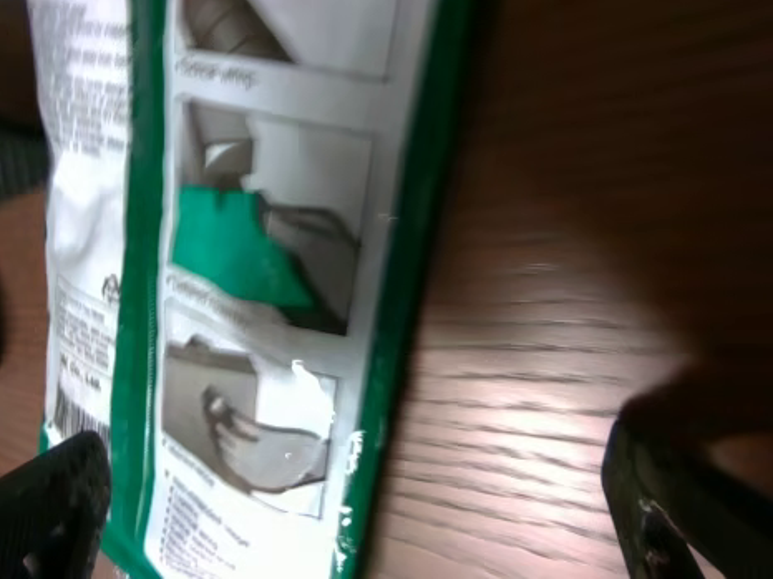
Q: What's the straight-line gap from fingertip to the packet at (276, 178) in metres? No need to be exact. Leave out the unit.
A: 0.06
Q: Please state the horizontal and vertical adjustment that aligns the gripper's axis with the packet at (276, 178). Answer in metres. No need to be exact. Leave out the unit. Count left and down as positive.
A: +0.01, -0.04
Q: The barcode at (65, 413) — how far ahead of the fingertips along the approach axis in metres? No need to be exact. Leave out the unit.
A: 0.07
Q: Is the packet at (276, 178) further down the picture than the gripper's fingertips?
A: no
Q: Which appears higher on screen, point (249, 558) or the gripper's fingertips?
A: the gripper's fingertips
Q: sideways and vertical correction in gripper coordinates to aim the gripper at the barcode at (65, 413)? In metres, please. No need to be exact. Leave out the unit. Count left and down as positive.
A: +0.09, +0.04
